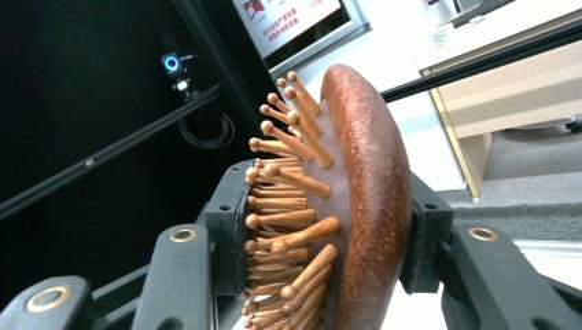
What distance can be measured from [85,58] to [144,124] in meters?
0.313

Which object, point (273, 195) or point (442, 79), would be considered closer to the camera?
point (273, 195)

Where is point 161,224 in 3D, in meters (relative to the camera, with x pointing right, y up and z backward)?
(-0.542, -0.253, -1.249)

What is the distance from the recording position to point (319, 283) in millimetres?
80

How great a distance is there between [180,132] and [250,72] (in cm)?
42.8

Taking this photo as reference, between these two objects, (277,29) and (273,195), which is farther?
(277,29)

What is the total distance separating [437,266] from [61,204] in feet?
4.140

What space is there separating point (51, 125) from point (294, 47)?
3.361ft

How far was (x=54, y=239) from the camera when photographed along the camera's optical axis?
1002 millimetres

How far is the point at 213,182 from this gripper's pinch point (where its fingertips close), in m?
1.366

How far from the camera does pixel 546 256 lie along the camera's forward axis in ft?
1.254

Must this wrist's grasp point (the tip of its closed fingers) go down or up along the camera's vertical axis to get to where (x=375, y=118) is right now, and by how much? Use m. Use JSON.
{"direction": "up", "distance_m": 0.018}

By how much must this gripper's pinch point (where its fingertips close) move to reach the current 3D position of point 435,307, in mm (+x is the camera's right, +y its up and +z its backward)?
(173, -172, -258)

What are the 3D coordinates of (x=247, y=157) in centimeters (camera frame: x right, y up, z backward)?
(-22.0, 3.7, -154.6)

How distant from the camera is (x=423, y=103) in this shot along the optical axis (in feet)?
4.186

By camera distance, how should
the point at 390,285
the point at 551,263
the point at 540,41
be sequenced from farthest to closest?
the point at 540,41 > the point at 551,263 > the point at 390,285

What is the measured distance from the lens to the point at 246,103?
1440 millimetres

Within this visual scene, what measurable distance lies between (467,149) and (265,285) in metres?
1.533

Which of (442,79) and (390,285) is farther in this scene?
(442,79)

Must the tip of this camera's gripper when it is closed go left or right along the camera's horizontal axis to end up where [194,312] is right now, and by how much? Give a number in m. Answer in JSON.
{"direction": "left", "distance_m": 0.026}

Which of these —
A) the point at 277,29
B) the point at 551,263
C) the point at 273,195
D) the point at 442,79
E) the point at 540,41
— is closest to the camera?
the point at 273,195

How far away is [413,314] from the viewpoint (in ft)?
1.234

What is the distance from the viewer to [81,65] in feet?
3.658

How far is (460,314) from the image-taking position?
0.072 meters

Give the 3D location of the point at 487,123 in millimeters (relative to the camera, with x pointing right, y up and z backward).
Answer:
(809, 170, -1212)

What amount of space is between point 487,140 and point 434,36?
0.807m

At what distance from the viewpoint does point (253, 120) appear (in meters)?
1.458
